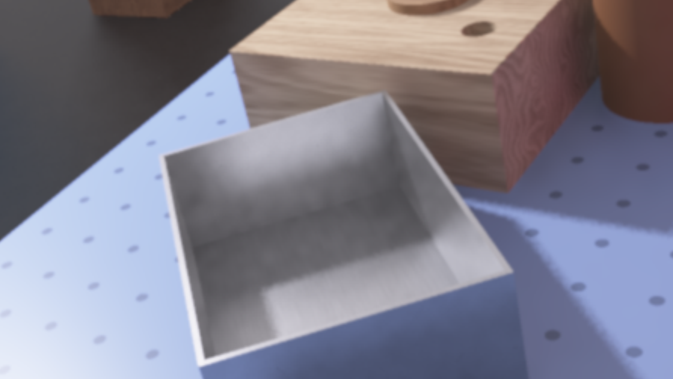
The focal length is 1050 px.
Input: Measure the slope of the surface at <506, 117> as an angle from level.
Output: 90 degrees
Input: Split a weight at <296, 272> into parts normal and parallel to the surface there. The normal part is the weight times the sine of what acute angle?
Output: 90 degrees
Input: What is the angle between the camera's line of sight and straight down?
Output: 59 degrees
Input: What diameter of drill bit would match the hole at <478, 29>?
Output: 2 cm
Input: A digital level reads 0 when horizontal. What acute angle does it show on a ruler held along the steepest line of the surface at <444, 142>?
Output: 90 degrees
